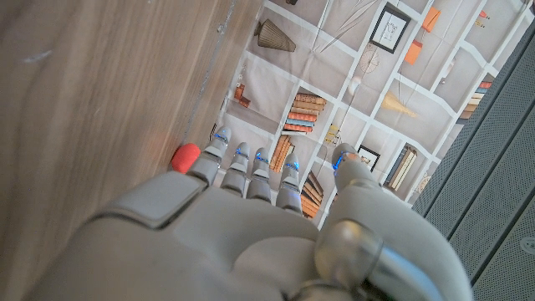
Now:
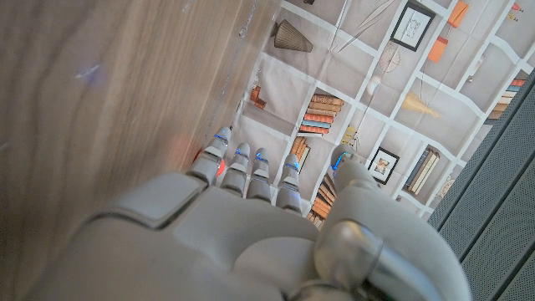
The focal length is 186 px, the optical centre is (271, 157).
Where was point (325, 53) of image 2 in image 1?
[308, 53]
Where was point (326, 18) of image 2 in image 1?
[308, 19]
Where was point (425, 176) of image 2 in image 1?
[404, 173]
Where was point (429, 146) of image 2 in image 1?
[407, 144]
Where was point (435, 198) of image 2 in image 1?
[414, 194]
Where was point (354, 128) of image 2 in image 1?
[336, 126]
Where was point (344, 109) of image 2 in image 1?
[327, 109]
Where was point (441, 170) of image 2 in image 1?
[418, 167]
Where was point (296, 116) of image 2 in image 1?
[280, 115]
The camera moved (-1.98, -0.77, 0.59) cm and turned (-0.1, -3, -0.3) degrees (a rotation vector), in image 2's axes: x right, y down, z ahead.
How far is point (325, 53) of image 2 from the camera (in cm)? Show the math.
In image 1: (308, 53)
Lens distortion: small, but non-square pixels can throw off triangulation
Estimated depth ≈ 59.1 cm
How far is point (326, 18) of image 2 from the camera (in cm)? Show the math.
In image 1: (308, 19)
Lens distortion: small, but non-square pixels can throw off triangulation
Estimated depth ≈ 56.9 cm
